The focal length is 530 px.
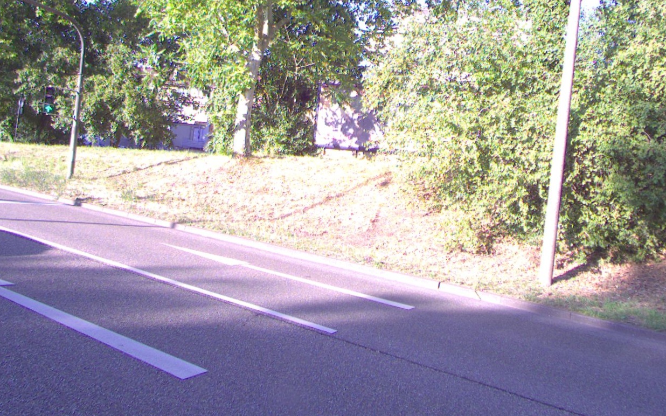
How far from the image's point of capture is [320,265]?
31.6 ft

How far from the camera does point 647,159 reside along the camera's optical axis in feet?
29.6

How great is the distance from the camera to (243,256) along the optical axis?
9.65 m

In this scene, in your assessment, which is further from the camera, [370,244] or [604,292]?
[370,244]

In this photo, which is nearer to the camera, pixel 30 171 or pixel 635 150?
pixel 635 150

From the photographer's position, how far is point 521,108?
10.6 m

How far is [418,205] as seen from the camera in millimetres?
14087

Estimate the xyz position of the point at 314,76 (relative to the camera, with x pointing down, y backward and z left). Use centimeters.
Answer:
(-596, -2470, 86)

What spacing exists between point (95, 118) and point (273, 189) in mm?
17980

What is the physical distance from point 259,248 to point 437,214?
4.89m

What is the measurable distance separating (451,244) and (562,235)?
86.3 inches

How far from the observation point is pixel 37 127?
3666 cm

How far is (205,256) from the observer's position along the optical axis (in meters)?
9.02

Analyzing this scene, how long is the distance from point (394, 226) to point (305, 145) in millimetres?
11772

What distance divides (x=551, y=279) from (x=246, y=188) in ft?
32.3

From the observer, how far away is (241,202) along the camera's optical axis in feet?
50.3

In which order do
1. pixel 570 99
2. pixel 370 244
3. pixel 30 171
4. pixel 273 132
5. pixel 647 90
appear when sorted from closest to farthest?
pixel 570 99 < pixel 647 90 < pixel 370 244 < pixel 30 171 < pixel 273 132

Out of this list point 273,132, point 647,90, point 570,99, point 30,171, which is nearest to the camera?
point 570,99

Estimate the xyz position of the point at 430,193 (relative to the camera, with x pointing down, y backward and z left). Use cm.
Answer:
(-39, -1465, -269)

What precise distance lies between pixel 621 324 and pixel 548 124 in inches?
154

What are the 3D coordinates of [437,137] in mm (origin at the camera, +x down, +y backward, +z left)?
(-1437, -11223, -2215)

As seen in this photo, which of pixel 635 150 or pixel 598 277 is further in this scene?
pixel 598 277

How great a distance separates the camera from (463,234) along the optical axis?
11357 mm
